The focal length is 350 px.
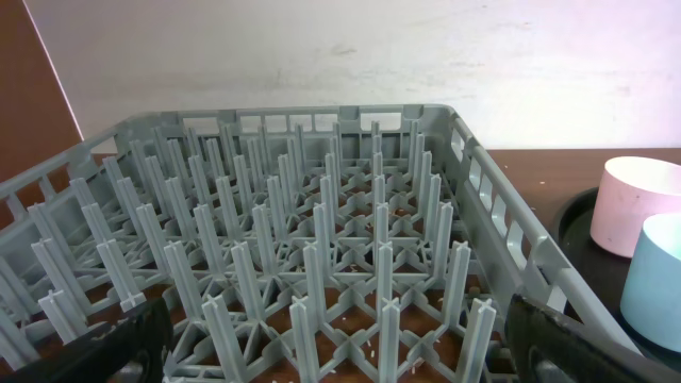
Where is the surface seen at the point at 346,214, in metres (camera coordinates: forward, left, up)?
(0.433, -0.006, -0.027)

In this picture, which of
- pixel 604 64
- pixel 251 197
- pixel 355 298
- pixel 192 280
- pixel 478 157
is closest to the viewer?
pixel 192 280

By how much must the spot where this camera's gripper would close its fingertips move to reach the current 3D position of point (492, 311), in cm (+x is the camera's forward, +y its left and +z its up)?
(9.4, -8.4, -3.2)

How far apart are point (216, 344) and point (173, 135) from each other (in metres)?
0.429

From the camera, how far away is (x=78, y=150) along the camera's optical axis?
1.383 feet

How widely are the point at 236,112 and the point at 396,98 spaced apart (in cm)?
26.0

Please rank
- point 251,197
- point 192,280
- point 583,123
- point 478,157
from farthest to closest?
point 583,123 > point 251,197 > point 478,157 > point 192,280

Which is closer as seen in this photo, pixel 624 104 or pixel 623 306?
pixel 623 306

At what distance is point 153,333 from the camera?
8.7 centimetres

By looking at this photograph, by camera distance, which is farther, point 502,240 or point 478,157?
point 478,157

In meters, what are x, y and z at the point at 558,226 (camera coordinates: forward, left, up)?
(0.379, -0.239, -0.037)

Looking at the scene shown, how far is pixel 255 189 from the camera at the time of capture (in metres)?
0.469

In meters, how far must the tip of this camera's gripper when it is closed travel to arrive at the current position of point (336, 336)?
0.191

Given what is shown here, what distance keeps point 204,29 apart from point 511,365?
0.596m

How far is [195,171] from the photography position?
41.7 cm

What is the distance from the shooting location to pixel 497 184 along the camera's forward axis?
306 millimetres

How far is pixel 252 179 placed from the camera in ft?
1.547

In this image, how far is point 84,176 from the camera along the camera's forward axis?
42.5 cm

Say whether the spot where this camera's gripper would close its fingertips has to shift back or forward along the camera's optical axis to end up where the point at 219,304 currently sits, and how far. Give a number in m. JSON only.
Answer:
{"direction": "forward", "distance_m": 0.110}

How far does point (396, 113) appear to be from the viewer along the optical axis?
0.511 m

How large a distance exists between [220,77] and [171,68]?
0.276ft

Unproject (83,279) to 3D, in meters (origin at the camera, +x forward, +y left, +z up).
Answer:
(0.328, 0.247, -0.083)

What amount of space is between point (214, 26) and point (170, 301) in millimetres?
437

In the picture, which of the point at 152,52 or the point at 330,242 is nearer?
the point at 330,242

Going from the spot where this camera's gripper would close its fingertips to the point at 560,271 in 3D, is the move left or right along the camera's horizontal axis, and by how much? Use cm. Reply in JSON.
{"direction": "right", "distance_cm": 13.3}

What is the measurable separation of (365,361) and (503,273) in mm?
131

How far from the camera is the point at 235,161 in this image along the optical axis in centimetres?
39.5
